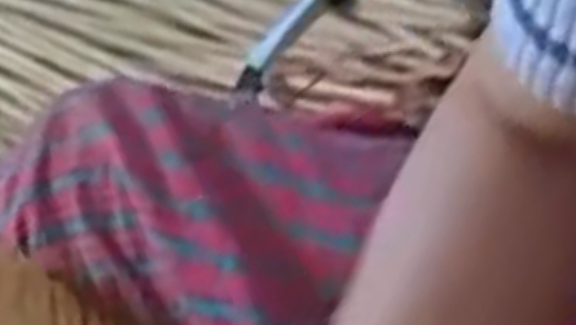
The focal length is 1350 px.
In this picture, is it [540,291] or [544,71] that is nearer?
[544,71]

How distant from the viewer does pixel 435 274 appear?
0.481 metres

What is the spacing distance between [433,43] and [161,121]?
0.357 m

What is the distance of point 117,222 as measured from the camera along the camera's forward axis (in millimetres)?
676

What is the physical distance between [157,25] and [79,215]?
460mm

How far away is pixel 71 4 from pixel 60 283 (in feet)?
1.718

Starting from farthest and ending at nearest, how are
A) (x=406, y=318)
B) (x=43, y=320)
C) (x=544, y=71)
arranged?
(x=43, y=320) → (x=406, y=318) → (x=544, y=71)

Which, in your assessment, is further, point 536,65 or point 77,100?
point 77,100

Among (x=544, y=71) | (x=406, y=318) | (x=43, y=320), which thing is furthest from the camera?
(x=43, y=320)

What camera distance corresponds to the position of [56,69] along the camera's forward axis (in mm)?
1115

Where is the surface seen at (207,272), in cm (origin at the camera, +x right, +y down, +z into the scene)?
(-3.7, 5.1, 62.2)

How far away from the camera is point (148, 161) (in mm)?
667

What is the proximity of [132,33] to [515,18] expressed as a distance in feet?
2.420

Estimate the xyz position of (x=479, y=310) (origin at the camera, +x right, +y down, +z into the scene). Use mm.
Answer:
(68, 53, 478)

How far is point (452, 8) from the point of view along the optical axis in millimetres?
990

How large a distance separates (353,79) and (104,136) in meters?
0.388

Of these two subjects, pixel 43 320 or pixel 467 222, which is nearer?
pixel 467 222

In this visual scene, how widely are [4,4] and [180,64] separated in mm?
191

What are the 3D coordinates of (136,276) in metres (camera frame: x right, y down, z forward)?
(-0.075, 0.057, 0.669)

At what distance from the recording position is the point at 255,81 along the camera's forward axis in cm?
102.8

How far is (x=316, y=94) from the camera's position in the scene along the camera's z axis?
100.2 cm

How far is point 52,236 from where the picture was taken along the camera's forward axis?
2.284 feet

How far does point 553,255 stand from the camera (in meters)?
0.480
